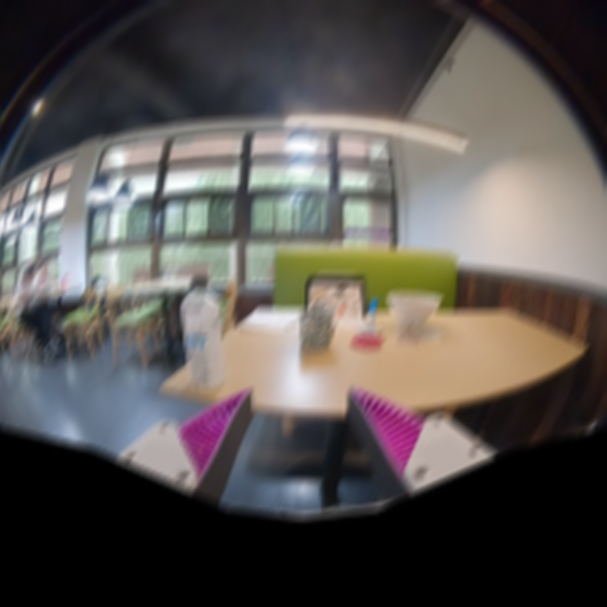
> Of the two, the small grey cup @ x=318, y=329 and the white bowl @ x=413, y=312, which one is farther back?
the white bowl
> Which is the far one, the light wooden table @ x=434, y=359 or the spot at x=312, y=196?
the spot at x=312, y=196
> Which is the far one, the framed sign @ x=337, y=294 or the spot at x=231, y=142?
the spot at x=231, y=142
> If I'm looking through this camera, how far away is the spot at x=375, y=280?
approx. 1.50 metres
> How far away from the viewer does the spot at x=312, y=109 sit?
approx. 2.56 metres
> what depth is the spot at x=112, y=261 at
approx. 2.78 metres
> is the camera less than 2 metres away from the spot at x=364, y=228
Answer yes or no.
no
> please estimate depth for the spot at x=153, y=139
approx. 2.41 metres
